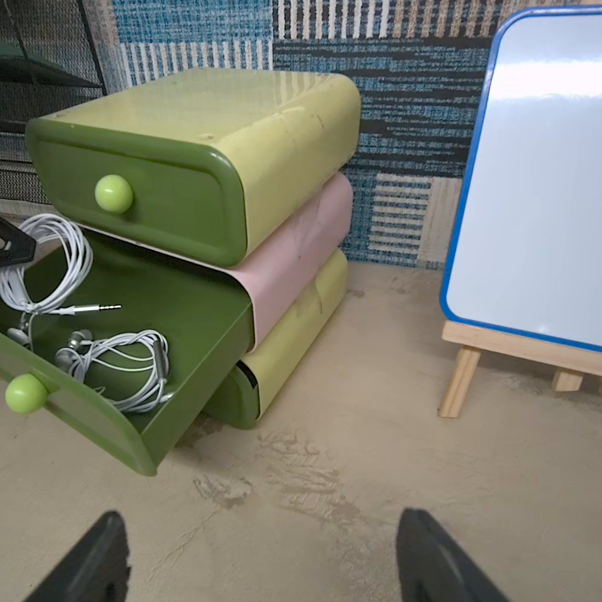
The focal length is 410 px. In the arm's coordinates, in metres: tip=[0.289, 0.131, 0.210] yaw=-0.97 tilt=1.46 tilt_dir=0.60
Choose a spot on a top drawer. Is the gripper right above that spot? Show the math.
Top drawer: pixel (217, 148)
Going straight down, the gripper lands: below the picture
Error right in the picture ≈ -0.026 m
Error up in the picture ≈ 0.184 m
Picture right, in the arm's axes = (cos(yaw), sin(yaw)) = (cos(-0.97), sin(-0.97)) = (0.565, -0.825)
Picture up, in the arm's axes = (-sin(yaw), cos(yaw)) = (0.825, 0.565)
Move = error right × picture right + error up × picture up = -0.026 × (0.565, -0.825) + 0.184 × (0.825, 0.565) = (0.137, 0.125) m
Goal = tip + move = (0.289, 0.131) + (0.137, 0.125) = (0.426, 0.256) m
Distance to move = √(0.137² + 0.125²) = 0.185 m
Lined up (within 0.02 m)? 0.185 ≥ 0.02, so no
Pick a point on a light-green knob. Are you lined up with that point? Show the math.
Light-green knob: pixel (112, 189)
Going straight down, the gripper lands: below the picture
Error right in the picture ≈ -0.103 m
Error up in the picture ≈ 0.212 m
Picture right, in the arm's axes = (cos(yaw), sin(yaw)) = (cos(-0.97), sin(-0.97)) = (0.565, -0.825)
Picture up, in the arm's axes = (-sin(yaw), cos(yaw)) = (0.825, 0.565)
Move = error right × picture right + error up × picture up = -0.103 × (0.565, -0.825) + 0.212 × (0.825, 0.565) = (0.117, 0.205) m
Goal = tip + move = (0.289, 0.131) + (0.117, 0.205) = (0.406, 0.336) m
Distance to move = √(0.117² + 0.205²) = 0.236 m
Lined up (within 0.02 m)? 0.236 ≥ 0.02, so no
